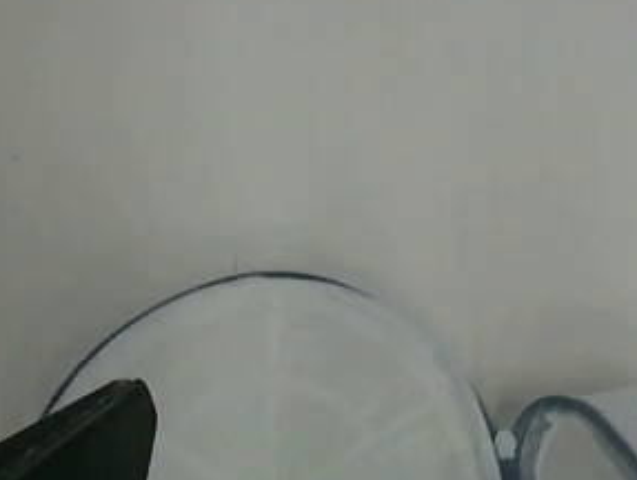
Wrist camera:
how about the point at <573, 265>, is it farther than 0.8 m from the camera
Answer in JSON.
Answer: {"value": false}
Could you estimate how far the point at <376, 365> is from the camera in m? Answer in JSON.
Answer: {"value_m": 0.323}
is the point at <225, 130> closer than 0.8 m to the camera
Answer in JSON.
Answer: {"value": true}
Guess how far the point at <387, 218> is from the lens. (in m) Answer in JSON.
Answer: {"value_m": 0.343}
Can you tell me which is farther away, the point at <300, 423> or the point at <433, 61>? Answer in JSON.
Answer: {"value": "point at <433, 61>"}
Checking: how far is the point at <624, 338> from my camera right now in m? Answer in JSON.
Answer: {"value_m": 0.353}
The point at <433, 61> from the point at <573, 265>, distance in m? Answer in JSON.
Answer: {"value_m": 0.105}
